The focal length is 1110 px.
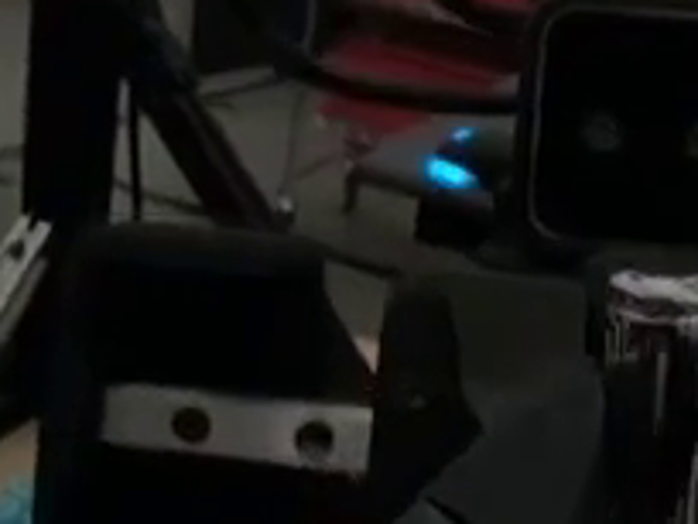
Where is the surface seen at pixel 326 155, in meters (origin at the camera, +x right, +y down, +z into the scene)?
(-0.052, -0.319, 3.386)

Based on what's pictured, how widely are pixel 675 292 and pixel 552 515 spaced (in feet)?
0.123

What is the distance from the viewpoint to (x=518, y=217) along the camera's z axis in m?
0.197

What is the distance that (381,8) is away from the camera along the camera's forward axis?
2811mm

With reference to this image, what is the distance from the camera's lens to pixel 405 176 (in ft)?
2.981

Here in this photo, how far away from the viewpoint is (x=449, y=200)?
0.882m

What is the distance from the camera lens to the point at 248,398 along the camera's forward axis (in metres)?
0.189

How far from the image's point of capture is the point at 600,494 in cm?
8.7

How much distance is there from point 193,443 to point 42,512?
0.026 m

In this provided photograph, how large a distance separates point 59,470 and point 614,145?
105mm

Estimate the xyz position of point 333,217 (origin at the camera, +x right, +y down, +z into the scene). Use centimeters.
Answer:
(-3.1, -13.5, 340.2)

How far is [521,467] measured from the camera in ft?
0.259

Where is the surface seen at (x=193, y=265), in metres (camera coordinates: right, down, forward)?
(-0.024, 0.000, 0.188)

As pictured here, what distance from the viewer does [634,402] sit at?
0.331 ft

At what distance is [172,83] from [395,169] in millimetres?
386

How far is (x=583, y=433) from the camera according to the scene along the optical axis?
8.5 centimetres
